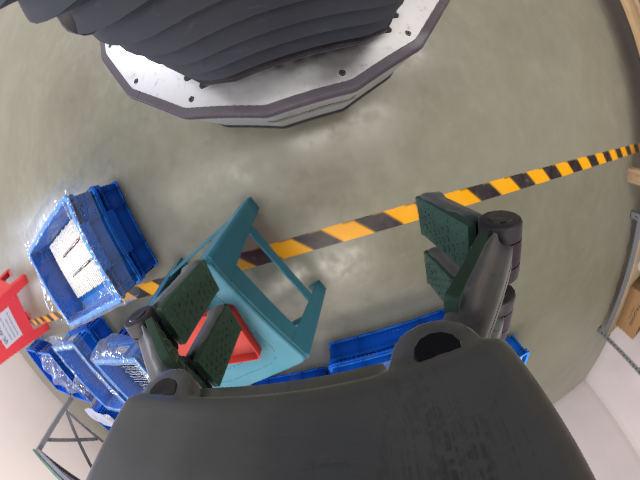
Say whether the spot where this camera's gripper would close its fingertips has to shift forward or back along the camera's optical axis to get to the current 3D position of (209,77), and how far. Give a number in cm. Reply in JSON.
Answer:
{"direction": "forward", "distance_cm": 10.2}

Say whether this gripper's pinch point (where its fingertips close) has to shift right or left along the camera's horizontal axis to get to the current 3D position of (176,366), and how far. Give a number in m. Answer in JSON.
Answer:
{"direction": "left", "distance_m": 0.039}

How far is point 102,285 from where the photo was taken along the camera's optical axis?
1.766ft

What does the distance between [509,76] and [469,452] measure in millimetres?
814

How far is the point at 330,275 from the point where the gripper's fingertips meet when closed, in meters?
0.53

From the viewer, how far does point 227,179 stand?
21.74 inches

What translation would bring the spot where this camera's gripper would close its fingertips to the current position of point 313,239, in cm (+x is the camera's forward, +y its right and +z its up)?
(48.1, -1.5, 1.8)

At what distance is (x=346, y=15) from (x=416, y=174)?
1.429ft

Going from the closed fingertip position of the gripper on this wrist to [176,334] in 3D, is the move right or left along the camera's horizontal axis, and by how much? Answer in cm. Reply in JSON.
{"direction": "left", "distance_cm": 5.9}

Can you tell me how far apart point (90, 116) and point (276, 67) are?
68.8 cm

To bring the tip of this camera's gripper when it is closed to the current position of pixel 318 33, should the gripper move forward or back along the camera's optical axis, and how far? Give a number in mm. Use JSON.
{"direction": "forward", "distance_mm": 80}

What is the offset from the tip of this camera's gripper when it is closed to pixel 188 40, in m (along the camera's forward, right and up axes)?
(0.001, -0.100, 0.169)

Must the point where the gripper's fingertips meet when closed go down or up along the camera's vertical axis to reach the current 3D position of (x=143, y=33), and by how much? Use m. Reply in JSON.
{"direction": "up", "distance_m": 0.154}

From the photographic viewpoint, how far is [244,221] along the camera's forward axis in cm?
48.8

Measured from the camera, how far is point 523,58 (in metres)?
0.41

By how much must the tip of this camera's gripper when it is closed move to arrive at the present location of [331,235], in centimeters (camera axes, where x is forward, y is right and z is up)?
(47.8, 2.9, 2.8)

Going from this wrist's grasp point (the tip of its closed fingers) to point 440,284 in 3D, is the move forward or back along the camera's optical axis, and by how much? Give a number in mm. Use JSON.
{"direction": "back", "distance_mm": 18}

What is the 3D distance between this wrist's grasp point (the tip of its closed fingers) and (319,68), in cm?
25.6

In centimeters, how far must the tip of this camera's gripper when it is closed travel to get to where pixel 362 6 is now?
22.7

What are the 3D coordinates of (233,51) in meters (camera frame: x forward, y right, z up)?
(0.188, -0.085, 0.186)
